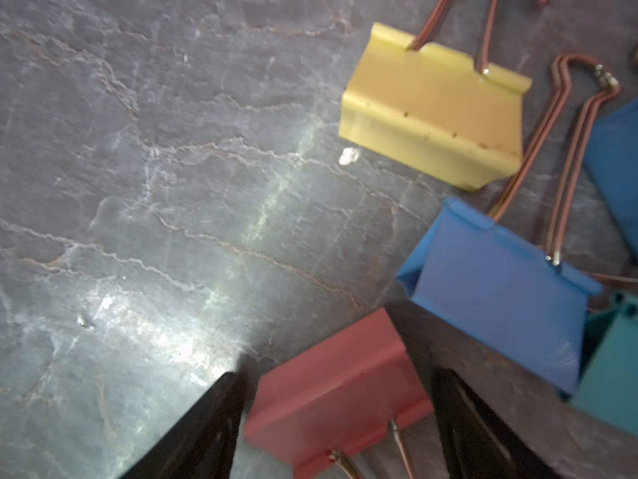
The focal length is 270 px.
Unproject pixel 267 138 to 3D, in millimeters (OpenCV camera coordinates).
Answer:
(-18, -33, 97)

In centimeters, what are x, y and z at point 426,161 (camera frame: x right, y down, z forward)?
(3.5, -2.3, 8.4)

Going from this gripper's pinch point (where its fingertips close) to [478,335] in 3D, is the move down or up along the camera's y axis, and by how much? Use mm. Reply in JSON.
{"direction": "up", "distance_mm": 24}

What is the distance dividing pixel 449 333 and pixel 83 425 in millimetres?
140

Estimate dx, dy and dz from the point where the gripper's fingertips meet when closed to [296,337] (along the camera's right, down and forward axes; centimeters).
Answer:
(-1.4, -1.6, 0.3)

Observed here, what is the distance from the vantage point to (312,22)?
94mm

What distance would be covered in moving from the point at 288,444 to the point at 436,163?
95mm

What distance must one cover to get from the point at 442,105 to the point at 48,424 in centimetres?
17.3

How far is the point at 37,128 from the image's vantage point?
0.10m

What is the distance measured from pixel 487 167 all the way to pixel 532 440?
0.314 ft

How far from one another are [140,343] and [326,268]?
0.07 metres

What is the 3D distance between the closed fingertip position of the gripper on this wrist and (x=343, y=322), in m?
0.02

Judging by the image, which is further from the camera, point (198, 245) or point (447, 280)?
point (198, 245)

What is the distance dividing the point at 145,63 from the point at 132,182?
0.130ft

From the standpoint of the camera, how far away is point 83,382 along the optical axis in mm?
106

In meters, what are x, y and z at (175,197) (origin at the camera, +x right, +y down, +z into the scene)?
(-0.051, -0.014, 0.100)

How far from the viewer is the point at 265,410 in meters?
0.08

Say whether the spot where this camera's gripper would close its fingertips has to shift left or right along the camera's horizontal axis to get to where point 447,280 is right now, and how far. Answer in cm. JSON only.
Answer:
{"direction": "right", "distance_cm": 3.1}

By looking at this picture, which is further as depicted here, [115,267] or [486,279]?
[115,267]

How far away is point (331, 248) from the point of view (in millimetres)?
97

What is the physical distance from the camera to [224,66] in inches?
3.81

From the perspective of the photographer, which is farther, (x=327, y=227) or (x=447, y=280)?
(x=327, y=227)

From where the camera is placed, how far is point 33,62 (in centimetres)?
10.2

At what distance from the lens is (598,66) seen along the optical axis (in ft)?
0.28

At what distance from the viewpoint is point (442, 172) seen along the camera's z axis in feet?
0.28
